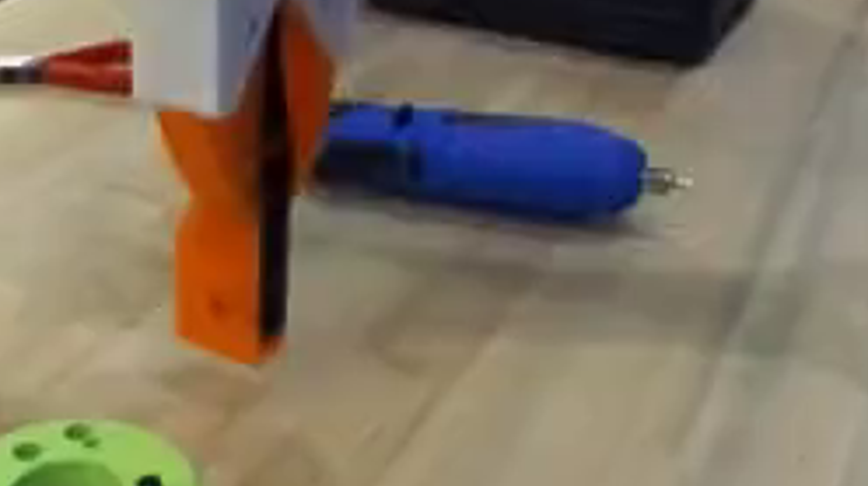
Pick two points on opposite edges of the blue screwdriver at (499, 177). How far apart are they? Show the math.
Real size ≈ 4.4 cm
Edge pixels: (496, 211), (506, 117)
Size in pixels = √((506 − 496)² + (211 − 117)²) = 95 px
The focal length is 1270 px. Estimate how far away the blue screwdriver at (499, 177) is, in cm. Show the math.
Distance = focal length × real size / size in pixels = 1270 × 4.4 / 95 = 58.8 cm
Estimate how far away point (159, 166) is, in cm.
66.8
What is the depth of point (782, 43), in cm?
81.8
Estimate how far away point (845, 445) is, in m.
0.474
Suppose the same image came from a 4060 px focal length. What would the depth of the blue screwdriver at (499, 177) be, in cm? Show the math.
Distance = focal length × real size / size in pixels = 4060 × 4.4 / 95 = 188.0 cm
